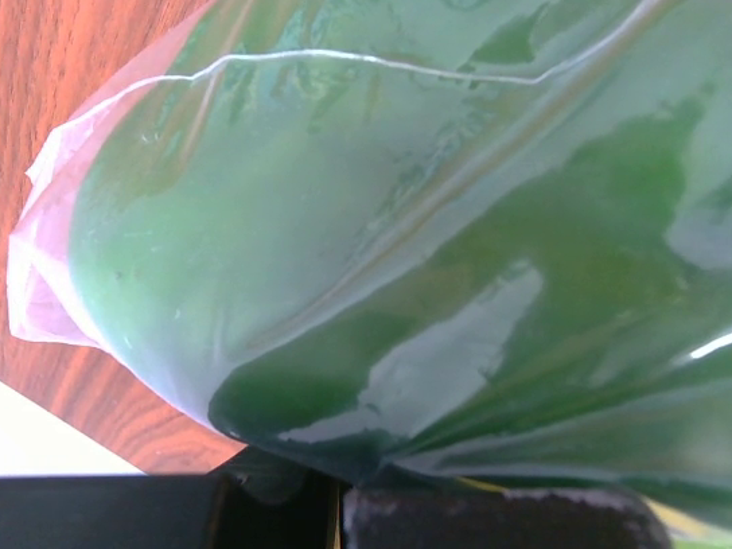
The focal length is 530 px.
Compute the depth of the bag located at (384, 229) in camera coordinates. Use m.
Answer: around 0.072 m
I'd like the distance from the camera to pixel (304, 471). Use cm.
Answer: around 7.5 cm
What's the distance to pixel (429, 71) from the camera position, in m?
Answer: around 0.075 m
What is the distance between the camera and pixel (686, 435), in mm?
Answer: around 65 mm
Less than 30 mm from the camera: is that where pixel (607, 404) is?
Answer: no
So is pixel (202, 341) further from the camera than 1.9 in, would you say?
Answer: yes
